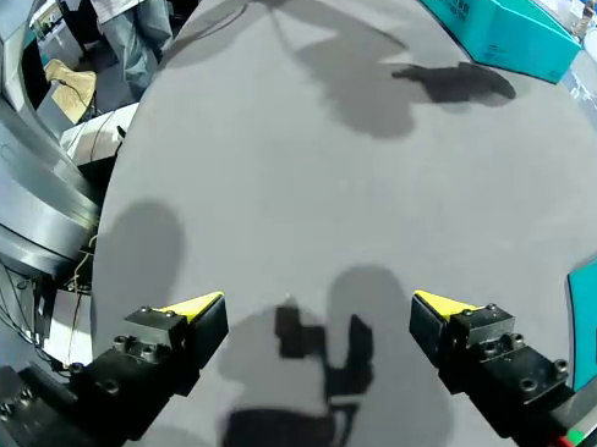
Depth estimate for the surface at (x=497, y=23), please. In inches, please. A rough figure will do. Number only.
10
Now find how far the surface at (x=426, y=263) is from the surface at (x=116, y=171). In inches, please. A rough figure will do. Number only.
16
Estimate the distance from the camera to the surface at (x=116, y=171). In inches, please. A rough figure will do. Number only.
12
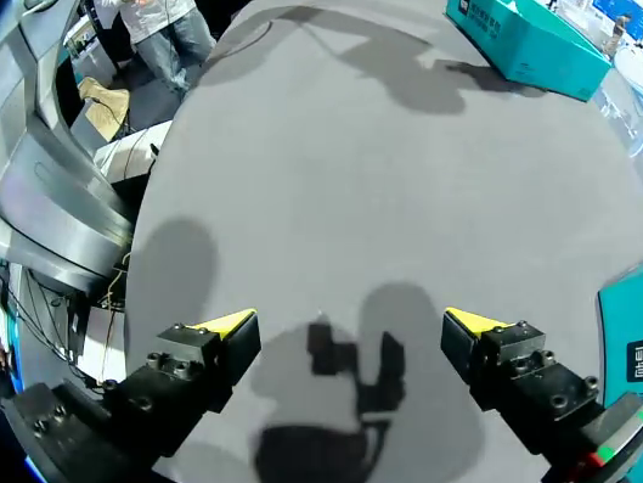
Depth estimate for the surface at (x=384, y=67), please. In inches, please. A rough figure will do. Number only.
14
Now find how far the surface at (x=146, y=108) is from the surface at (x=384, y=67). In inches, please. A rough figure will do. Number only.
69
Estimate the distance from the camera to the surface at (x=317, y=268). In inches, please. A rough figure will do. Number only.
10
